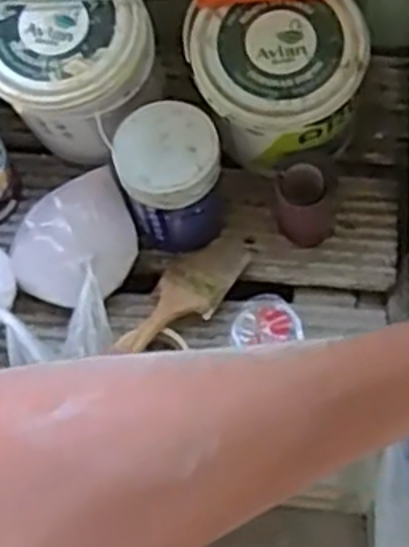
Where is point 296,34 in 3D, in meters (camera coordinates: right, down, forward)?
(0.094, -0.246, 0.916)

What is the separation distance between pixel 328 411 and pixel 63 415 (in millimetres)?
102

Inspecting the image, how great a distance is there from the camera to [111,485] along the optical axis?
0.961 feet

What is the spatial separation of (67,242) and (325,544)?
0.79 metres

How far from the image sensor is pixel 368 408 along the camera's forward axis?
35.0 cm

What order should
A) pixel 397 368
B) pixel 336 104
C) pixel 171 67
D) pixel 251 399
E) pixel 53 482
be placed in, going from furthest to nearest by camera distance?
pixel 171 67, pixel 336 104, pixel 397 368, pixel 251 399, pixel 53 482

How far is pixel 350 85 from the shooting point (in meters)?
0.90

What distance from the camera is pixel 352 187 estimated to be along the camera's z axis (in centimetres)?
108.2

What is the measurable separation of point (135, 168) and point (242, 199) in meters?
0.20

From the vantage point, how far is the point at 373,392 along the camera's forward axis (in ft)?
1.15

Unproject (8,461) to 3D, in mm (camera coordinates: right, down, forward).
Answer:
(-56, 54, 276)

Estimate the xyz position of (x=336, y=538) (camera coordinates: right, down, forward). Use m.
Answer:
(0.217, 0.429, 1.508)

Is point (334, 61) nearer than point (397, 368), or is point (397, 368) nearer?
point (397, 368)

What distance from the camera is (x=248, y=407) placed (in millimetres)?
319

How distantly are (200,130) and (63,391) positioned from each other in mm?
664

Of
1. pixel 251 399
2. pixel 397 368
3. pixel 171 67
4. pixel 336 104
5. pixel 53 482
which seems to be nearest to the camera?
pixel 53 482

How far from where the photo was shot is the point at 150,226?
3.403 ft

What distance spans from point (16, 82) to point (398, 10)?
1.483 ft

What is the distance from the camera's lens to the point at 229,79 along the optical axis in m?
0.92

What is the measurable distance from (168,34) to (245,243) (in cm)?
27.7

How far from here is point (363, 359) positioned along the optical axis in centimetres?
34.9

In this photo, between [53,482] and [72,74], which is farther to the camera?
[72,74]

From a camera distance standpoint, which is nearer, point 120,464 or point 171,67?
point 120,464
